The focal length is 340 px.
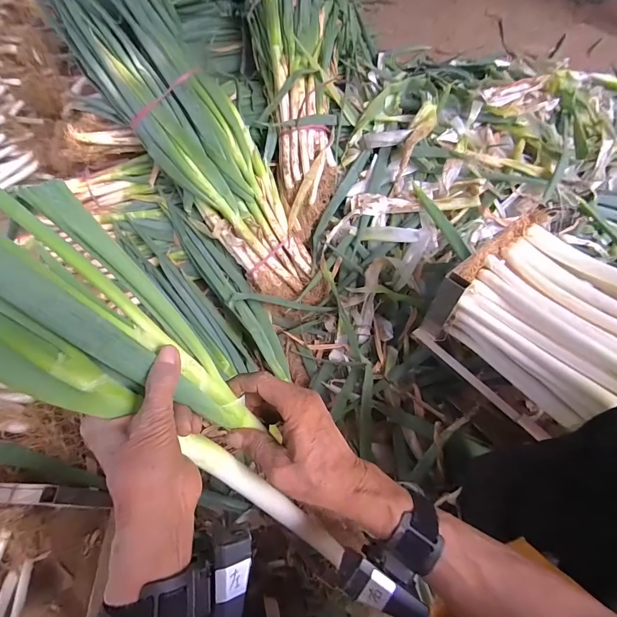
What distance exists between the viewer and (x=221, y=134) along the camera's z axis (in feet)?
2.859

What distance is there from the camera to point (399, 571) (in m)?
0.290

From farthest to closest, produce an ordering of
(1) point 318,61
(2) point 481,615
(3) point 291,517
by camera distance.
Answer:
(1) point 318,61, (3) point 291,517, (2) point 481,615

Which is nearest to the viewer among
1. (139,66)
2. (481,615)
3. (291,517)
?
(481,615)

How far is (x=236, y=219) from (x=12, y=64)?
4.620 feet

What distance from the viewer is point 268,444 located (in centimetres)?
29.7

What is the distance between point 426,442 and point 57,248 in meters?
0.775

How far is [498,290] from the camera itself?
0.653m

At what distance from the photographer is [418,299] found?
92.2 cm

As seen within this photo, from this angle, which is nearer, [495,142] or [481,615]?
[481,615]

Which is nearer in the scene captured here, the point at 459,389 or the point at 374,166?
the point at 459,389

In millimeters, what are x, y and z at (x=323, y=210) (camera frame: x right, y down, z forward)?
(41, -294, 1014)

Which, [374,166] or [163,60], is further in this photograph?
[374,166]

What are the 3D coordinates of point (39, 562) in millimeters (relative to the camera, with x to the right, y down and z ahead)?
(-492, 463, 585)

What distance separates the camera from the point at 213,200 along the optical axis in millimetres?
887

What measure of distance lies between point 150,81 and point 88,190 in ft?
1.311

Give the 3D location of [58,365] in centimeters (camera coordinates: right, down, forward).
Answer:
(-17.7, 4.0, 22.8)

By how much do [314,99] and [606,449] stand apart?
3.247 feet

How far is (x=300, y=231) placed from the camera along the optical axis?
37.67 inches

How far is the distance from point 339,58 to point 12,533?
145.4cm

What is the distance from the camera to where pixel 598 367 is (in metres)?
0.561

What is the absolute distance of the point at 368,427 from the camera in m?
0.764

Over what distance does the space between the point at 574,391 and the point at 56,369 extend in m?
0.716
